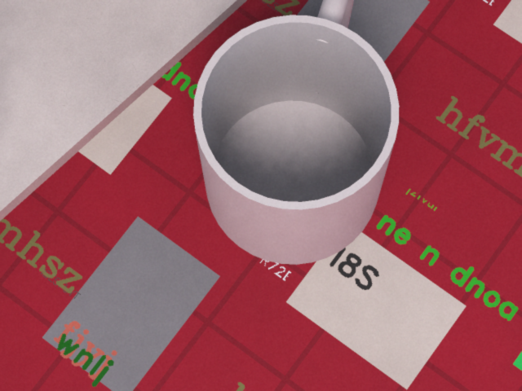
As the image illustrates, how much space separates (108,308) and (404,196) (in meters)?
0.141

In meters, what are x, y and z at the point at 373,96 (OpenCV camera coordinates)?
(0.046, -0.040, 0.539)

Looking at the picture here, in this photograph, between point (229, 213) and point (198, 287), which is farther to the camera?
point (198, 287)

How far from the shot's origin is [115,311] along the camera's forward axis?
0.582 metres

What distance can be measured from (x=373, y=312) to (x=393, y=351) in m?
0.019

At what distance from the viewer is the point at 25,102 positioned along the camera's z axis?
1.960ft

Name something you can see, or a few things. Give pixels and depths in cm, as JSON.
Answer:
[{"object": "mug", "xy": [295, 134], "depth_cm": 59.9}]

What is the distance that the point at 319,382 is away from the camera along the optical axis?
573 millimetres

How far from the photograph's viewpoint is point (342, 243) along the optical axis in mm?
577

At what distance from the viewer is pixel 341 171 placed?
594mm

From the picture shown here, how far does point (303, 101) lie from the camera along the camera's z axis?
0.603 meters

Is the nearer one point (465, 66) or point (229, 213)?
point (229, 213)

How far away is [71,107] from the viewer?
59.7 centimetres

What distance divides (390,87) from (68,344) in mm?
185

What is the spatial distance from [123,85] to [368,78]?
0.410 feet

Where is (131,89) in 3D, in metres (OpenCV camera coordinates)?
(-0.058, -0.048, 0.599)

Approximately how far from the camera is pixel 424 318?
0.580 m
